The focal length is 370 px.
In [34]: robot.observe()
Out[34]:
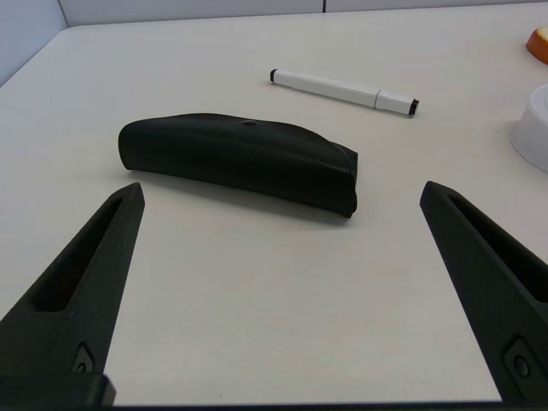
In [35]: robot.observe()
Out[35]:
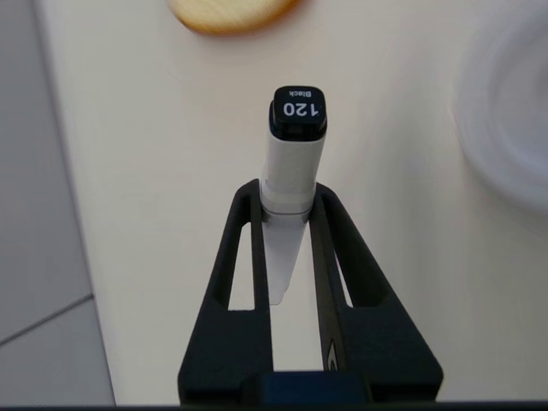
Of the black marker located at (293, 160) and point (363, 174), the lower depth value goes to the black marker located at (293, 160).
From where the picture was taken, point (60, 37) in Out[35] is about 0.340 metres away.
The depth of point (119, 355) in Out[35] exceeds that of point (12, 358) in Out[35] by 0.108 metres.
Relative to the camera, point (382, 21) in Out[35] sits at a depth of 0.221 metres.
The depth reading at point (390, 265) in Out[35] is 0.253 metres.
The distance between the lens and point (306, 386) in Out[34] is 0.170 metres.
